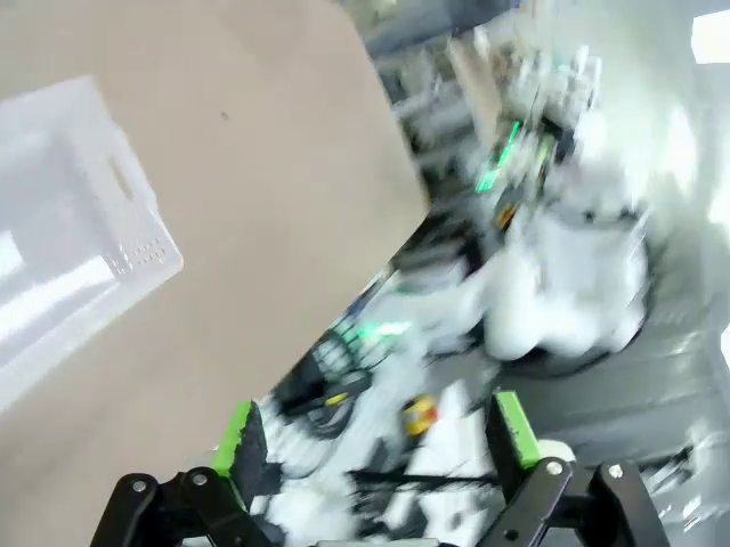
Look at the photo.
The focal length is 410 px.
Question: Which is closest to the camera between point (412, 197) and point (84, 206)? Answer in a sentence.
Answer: Point (84, 206) is closer.

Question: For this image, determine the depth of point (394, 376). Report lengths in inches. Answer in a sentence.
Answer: I'd say 42.3in.

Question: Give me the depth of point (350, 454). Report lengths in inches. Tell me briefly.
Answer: Roughly 34.2in.

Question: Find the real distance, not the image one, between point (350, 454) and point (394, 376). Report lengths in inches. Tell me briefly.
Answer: Estimated: 10.6in.

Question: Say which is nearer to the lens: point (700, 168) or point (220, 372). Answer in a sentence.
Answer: That's point (220, 372).

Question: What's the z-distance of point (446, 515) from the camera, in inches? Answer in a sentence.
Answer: That's 42.7in.

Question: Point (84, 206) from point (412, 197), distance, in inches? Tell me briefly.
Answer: 30.6in or so.

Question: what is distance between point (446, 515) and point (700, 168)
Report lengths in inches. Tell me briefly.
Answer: Straight line: 142.7in.

